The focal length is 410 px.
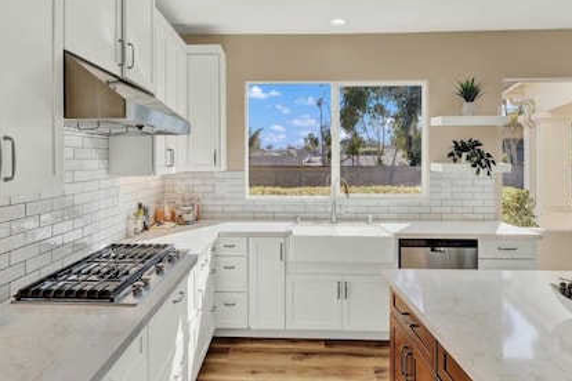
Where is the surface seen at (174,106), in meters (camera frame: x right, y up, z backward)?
(-0.85, 0.64, -3.02)

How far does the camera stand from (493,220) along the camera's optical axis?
3944 mm

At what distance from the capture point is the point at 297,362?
3.06 meters

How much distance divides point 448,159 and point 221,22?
243cm

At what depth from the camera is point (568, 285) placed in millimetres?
1578

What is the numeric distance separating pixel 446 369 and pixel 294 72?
2970mm

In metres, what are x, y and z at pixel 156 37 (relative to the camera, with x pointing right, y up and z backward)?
(-0.85, 1.00, -2.55)

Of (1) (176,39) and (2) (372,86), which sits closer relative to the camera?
(1) (176,39)

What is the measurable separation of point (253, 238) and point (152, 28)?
1.73 meters

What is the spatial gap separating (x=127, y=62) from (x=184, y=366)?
1658 millimetres

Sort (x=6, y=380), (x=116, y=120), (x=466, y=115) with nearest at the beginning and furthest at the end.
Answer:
(x=6, y=380)
(x=116, y=120)
(x=466, y=115)

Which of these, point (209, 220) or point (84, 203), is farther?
point (209, 220)

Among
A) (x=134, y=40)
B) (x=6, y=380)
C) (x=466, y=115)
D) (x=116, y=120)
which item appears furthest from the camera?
(x=466, y=115)

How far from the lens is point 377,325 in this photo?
337 cm

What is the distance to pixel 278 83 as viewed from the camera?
3892 millimetres

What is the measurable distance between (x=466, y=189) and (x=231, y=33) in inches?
104

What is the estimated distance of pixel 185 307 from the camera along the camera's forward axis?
2.30 m

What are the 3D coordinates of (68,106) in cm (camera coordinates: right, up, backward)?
(-79, 30, -142)

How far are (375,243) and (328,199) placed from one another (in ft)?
2.75

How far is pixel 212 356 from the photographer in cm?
310

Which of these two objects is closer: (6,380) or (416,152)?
(6,380)

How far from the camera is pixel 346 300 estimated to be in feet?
11.0

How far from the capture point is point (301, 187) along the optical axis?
4.02 metres
